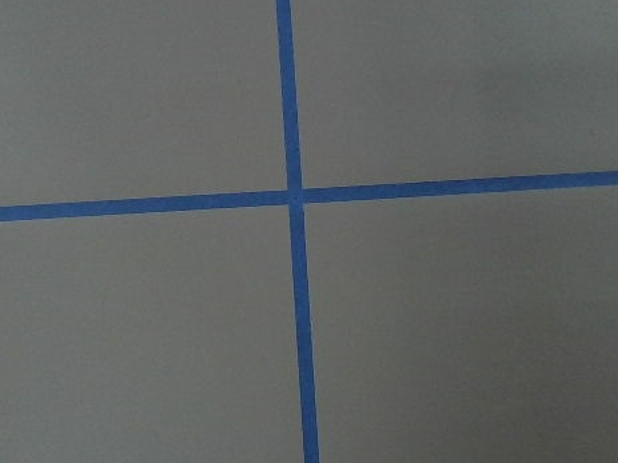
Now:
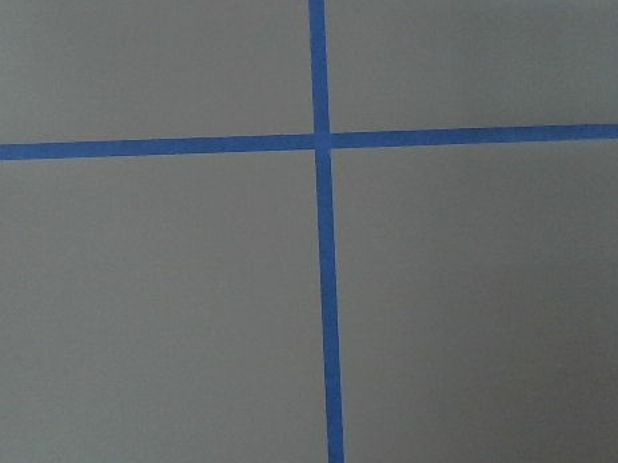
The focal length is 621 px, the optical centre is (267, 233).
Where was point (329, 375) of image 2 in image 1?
[306, 417]
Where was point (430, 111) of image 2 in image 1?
[395, 166]
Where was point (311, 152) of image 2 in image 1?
[285, 207]
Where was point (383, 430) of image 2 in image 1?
out of view
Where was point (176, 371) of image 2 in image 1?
[163, 416]
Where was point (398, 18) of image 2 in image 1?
[363, 81]
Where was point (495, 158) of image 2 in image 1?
[458, 208]
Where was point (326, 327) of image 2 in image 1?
[303, 371]
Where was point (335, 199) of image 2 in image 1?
[309, 250]
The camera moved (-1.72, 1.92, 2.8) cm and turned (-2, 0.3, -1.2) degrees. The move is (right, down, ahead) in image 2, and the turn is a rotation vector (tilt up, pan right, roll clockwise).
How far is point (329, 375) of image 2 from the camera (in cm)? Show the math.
In image 1: (306, 417)
Lens distortion: small
Without the rotation = (306, 417) rotated by (2, -0.3, 1.2) degrees = (299, 394)
Disparity in x = 299 - 329 = -30 px
Pixels from centre = 299 - 267 = 32 px
Depth = (focal length * move right - pixels from centre * move ahead) / disparity = (621 * (-1.72) - 32 * 2.8) / (-30) = (-1068.12 - 89.6) / (-30) = -1157.72 / (-30) = 38.6 cm
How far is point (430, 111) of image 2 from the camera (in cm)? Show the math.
In image 1: (395, 166)
Lens distortion: small
Without the rotation = (395, 166) rotated by (2, -0.3, 1.2) degrees = (394, 147)
Disparity in x = 394 - 430 = -36 px
Pixels from centre = 394 - 267 = 127 px
Depth = (focal length * move right - pixels from centre * move ahead) / disparity = (621 * (-1.72) - 127 * 2.8) / (-36) = (-1068.12 - 355.6) / (-36) = -1423.72 / (-36) = 39.5 cm
